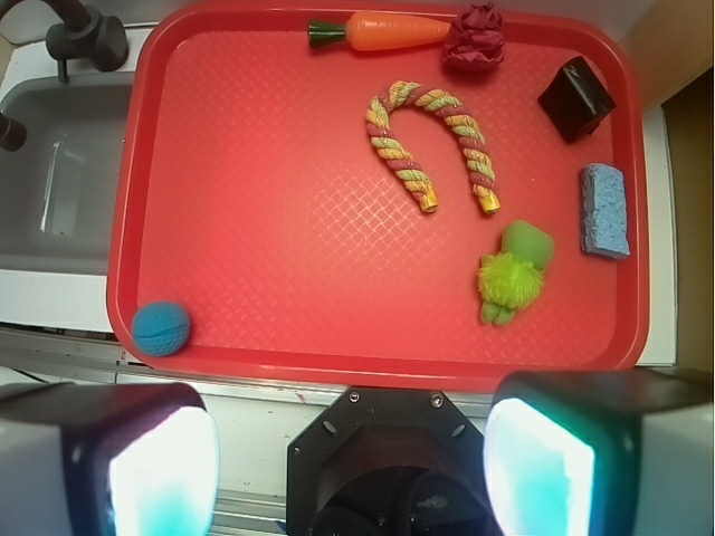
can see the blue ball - Yes.
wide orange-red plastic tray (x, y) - (x=279, y=278)
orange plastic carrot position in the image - (x=384, y=31)
